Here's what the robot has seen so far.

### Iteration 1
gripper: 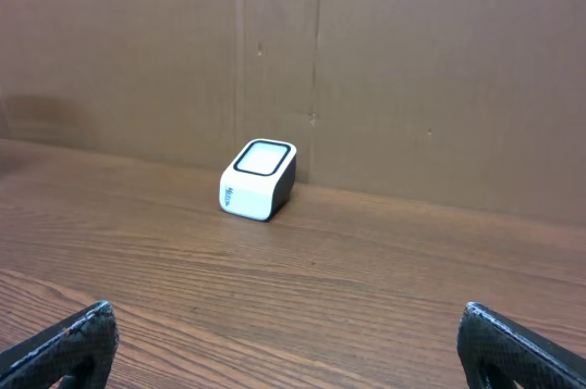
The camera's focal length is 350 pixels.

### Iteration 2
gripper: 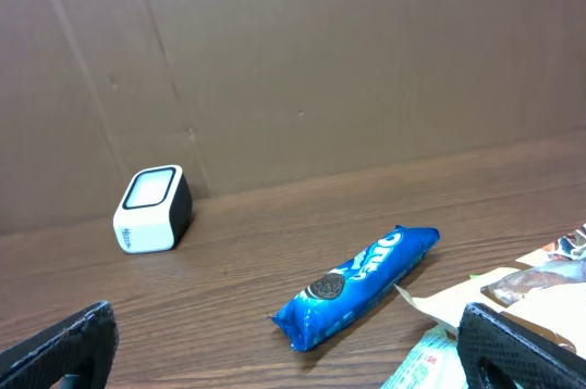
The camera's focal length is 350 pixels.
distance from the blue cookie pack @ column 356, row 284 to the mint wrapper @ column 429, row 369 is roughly 0.099 meters
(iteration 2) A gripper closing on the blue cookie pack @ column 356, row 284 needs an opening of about 0.048 meters.
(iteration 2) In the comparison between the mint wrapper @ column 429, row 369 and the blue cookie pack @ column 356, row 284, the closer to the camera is the mint wrapper.
